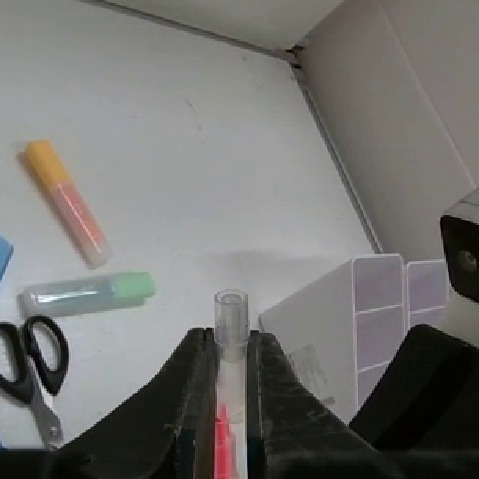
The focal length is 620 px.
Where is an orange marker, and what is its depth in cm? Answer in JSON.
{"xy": [41, 156], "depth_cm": 51.7}
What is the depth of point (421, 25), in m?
0.88
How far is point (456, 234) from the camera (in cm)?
23.3
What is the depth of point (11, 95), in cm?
54.3
